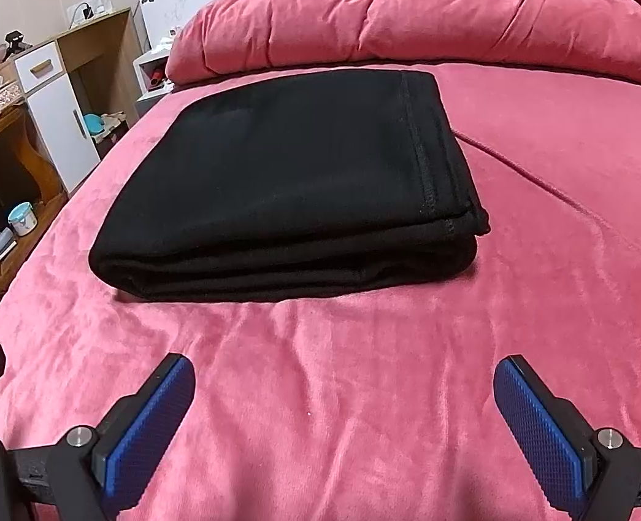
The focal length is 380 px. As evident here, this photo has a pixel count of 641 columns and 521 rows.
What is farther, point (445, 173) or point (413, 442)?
point (445, 173)

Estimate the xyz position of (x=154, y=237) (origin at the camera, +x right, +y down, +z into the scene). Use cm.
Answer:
(-11.9, -1.5, 25.3)

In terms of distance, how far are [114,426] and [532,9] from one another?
0.796 m

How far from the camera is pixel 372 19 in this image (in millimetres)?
577

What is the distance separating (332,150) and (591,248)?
0.729 ft

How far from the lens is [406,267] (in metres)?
0.255

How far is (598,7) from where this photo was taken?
0.475 metres

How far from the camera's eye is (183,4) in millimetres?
1518

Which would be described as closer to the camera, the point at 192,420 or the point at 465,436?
the point at 465,436

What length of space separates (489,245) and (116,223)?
291 millimetres

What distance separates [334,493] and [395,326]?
0.381 feet

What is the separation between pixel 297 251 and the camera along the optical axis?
0.249 metres

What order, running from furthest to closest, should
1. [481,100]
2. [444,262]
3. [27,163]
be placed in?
1. [27,163]
2. [481,100]
3. [444,262]

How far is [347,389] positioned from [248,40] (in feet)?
2.198

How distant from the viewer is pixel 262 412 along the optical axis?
216 mm

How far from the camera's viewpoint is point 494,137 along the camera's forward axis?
382 millimetres

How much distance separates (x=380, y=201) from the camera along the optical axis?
0.755ft

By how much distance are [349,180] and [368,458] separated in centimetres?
17.4

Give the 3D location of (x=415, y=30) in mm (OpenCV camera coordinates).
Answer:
(166, -413, 571)

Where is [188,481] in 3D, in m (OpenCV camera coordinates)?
(-0.080, 0.130, 0.185)

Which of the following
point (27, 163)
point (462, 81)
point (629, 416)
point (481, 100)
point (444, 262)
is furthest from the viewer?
point (27, 163)

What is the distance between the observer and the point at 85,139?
1.433 meters

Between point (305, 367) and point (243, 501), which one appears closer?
point (243, 501)
